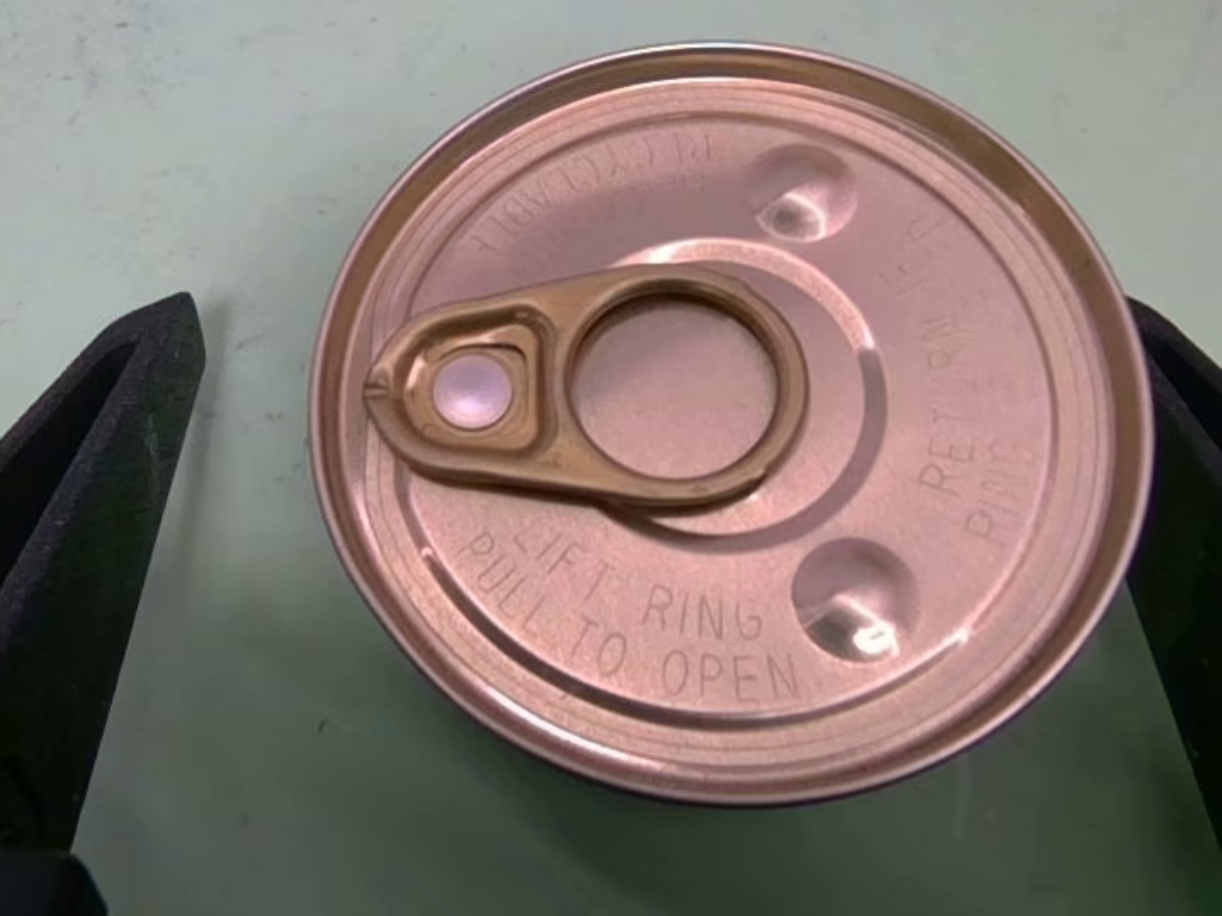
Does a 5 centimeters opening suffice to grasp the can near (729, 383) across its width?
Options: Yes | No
No
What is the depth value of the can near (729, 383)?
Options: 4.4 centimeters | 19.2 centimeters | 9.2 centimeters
9.2 centimeters
